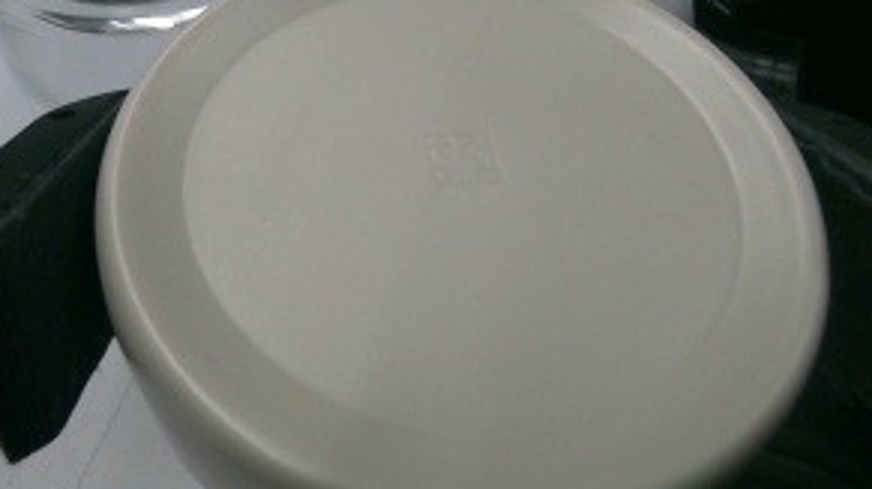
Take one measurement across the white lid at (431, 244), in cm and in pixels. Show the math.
Physical size ≈ 8.0 cm
Opposite edges: (97, 244), (825, 244)
Size in the image = 825 - 97 = 728 px
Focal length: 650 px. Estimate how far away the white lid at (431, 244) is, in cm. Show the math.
Distance from the camera = focal length · physical size / size in the image = 650 · 8.0 / 728 = 7.1 cm
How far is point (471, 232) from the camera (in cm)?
7.3
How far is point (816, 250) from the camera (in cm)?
7.2
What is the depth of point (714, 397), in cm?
6.3
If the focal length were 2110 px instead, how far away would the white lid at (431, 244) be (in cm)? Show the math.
Distance from the camera = focal length · physical size / size in the image = 2110 · 8.0 / 728 = 23.2 cm
